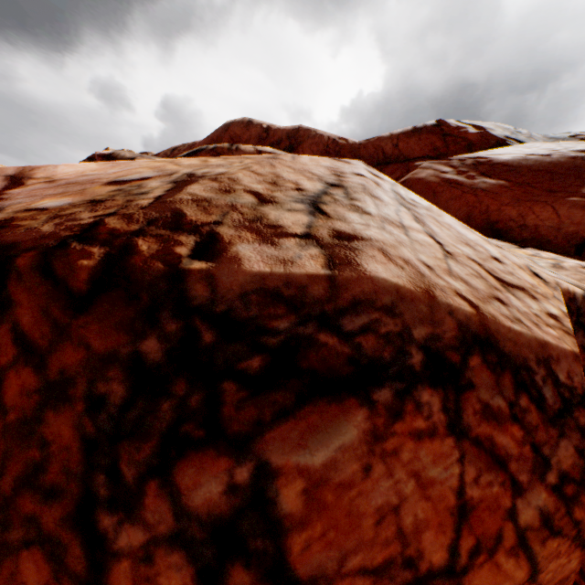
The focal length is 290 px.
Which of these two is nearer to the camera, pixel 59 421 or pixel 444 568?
pixel 59 421

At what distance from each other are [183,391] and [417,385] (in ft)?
6.45

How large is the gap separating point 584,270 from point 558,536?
6710 mm

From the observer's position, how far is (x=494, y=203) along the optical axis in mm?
10008

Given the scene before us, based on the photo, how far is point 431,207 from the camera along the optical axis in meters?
5.07

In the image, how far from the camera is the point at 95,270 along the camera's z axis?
2158 mm

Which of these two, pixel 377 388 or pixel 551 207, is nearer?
pixel 377 388

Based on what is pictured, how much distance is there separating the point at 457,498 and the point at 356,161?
490 cm

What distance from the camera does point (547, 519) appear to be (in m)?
2.84

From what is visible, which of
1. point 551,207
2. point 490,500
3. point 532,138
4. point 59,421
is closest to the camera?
point 59,421

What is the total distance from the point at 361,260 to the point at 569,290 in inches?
189

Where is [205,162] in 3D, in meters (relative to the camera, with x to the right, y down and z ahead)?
(-1.43, -2.13, 4.79)

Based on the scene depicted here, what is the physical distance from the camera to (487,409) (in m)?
2.87

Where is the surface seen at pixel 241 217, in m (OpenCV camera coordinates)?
(-0.53, -0.79, 3.06)

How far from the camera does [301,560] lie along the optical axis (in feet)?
6.69

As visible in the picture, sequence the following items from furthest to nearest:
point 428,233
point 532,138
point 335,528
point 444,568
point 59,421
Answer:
point 532,138 → point 428,233 → point 444,568 → point 335,528 → point 59,421

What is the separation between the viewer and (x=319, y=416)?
225 cm

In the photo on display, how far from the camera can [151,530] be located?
1.90 metres

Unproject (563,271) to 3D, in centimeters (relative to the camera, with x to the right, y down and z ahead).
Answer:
(624, -49, 673)

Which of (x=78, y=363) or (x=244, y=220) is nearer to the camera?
(x=78, y=363)

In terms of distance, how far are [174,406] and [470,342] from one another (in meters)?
2.78

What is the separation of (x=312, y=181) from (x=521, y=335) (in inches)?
126

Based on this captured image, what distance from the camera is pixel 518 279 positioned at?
14.5 ft
